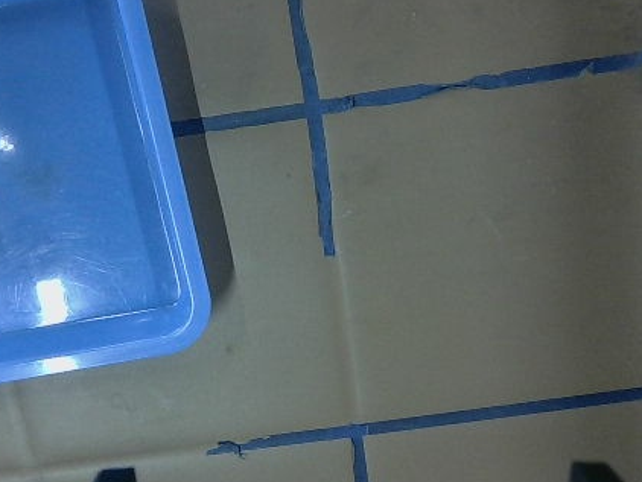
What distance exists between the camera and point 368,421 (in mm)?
527

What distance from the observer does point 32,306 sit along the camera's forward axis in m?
0.494

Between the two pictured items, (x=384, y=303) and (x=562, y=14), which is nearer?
(x=562, y=14)

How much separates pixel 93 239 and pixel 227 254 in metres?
0.092

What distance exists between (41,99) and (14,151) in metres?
0.040

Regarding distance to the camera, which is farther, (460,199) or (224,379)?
(224,379)

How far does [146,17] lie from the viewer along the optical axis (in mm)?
439

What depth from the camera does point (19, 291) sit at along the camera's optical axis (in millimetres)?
490

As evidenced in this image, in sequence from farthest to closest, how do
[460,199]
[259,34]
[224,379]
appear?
[224,379], [460,199], [259,34]

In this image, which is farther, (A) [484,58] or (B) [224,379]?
(B) [224,379]

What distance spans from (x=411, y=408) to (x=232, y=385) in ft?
0.437

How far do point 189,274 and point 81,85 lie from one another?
0.141 m

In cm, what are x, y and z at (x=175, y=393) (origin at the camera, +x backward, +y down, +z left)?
(-51.7, 11.2, 10.7)

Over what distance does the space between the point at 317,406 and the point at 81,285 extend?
0.191 metres

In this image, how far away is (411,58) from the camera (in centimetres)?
45.1

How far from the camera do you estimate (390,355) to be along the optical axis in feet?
1.678

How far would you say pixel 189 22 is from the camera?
0.441m

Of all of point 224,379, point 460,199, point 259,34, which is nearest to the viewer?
point 259,34

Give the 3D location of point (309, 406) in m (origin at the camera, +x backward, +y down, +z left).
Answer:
(-0.522, 0.122, 0.009)

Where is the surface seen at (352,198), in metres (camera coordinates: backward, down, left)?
(-0.477, -0.029, -0.021)

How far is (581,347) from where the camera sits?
0.514 m

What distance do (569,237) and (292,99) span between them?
0.697 ft

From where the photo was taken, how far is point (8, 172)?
1.528 feet
